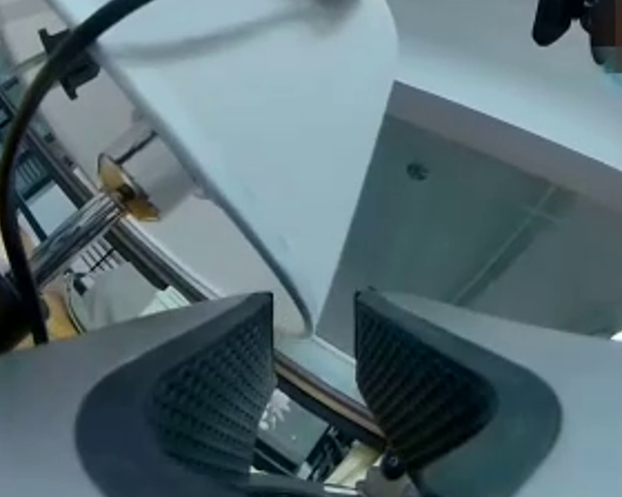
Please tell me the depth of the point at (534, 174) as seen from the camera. 134 cm
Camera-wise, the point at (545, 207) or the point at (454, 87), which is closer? the point at (454, 87)
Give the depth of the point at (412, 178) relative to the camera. 307 cm
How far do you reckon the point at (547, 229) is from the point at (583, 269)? 68 cm
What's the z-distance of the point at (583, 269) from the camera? 291 cm
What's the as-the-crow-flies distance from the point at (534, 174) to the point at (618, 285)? 264 cm
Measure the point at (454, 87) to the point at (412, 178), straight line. 170 cm
